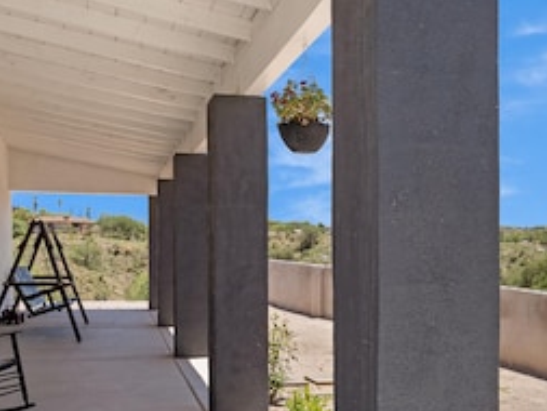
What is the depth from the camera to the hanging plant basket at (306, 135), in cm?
457.4
